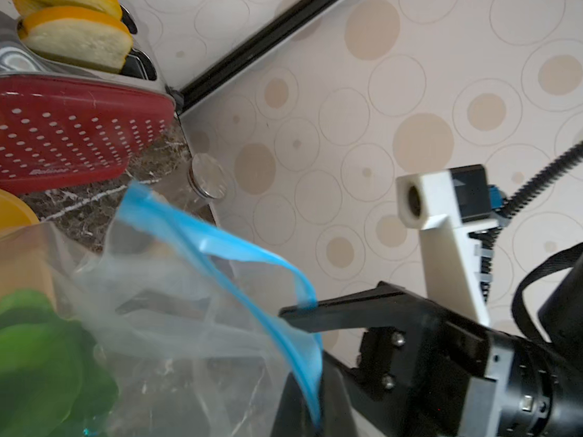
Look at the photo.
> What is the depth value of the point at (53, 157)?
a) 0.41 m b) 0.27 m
a)
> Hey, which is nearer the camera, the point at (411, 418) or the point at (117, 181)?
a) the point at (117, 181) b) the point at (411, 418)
b)
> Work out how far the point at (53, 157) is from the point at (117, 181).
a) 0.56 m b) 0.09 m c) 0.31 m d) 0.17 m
d)
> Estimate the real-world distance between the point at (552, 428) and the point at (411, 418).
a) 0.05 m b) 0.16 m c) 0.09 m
c)
